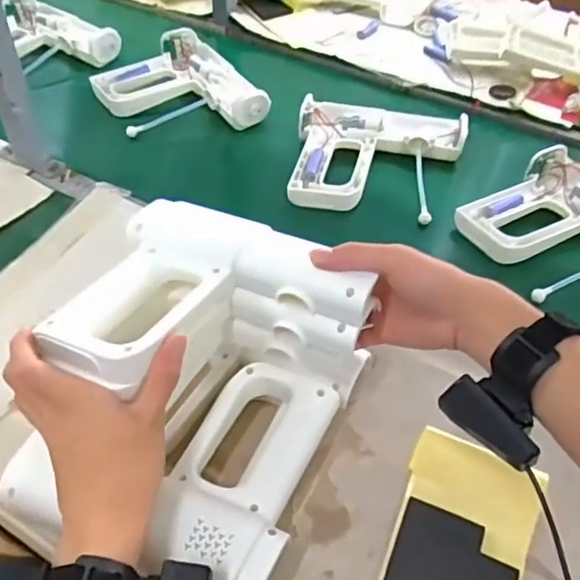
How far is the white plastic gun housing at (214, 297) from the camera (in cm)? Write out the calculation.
Endpoints: (38, 325), (366, 359)
Actual size ≈ 24.7 cm
Apparent size = √((366 - 38)² + (359 - 325)²) = 330 px
Focal length ≈ 590 px
Distance from the camera = focal length · actual size / apparent size = 590 · 24.7 / 330 = 44.2 cm
